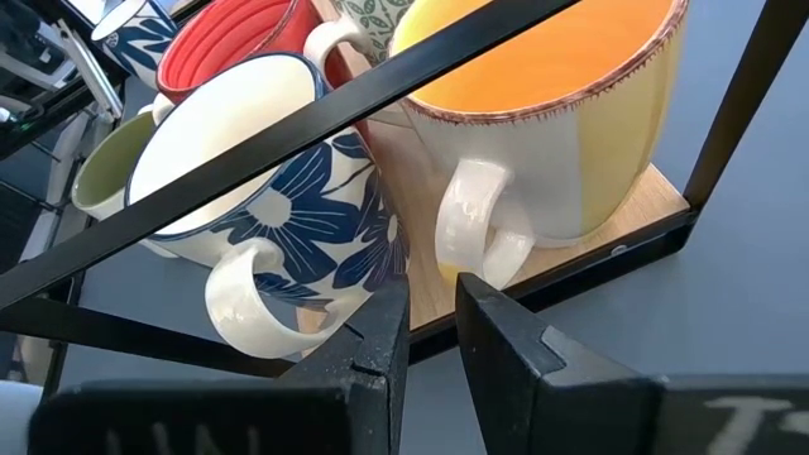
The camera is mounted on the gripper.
**Question:** Tell me the gap between the fingertips and the orange mug @ <555, 114>. No need to be exact.
**Answer:** roughly 68 millimeters

